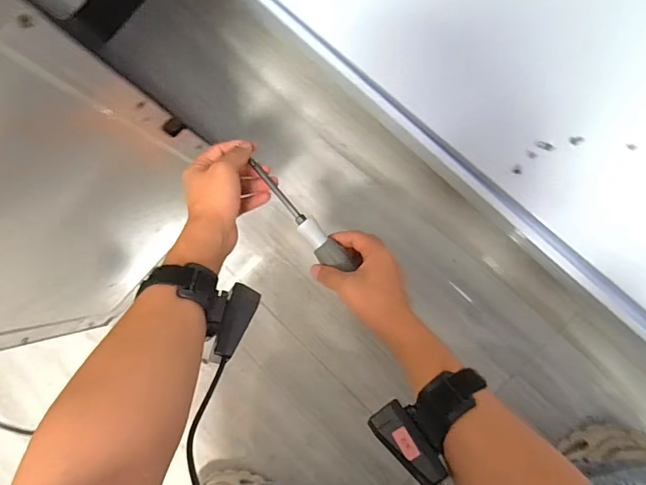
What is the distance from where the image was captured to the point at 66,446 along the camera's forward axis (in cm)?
23.0

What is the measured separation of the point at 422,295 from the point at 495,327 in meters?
0.104

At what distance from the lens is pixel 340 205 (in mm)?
622

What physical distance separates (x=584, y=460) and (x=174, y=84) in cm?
73.4

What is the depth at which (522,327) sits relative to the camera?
22.75 inches

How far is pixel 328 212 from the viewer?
0.628 m

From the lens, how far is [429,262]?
0.611 metres

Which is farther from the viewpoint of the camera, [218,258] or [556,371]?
[556,371]

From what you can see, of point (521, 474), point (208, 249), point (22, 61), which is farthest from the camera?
point (208, 249)

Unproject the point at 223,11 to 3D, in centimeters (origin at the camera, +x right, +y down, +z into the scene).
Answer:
(-15.5, -35.8, 65.0)

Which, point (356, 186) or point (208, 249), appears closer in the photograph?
point (208, 249)

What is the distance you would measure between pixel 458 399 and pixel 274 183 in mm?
274

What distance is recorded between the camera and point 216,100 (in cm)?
64.1

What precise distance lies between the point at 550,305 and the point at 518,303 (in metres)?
0.044

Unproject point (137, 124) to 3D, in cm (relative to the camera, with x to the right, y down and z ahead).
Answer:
(-15.5, -9.9, 34.7)

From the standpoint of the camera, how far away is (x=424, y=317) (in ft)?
2.033

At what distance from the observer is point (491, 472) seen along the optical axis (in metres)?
0.324

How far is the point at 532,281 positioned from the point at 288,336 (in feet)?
1.133

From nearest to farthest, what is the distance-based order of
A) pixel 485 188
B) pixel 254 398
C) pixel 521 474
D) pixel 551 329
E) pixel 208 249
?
pixel 521 474 < pixel 208 249 < pixel 485 188 < pixel 551 329 < pixel 254 398

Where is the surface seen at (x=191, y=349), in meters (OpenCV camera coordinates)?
(-0.103, 0.084, 0.326)

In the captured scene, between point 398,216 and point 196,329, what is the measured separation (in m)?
0.358

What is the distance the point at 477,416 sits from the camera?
34.5 cm
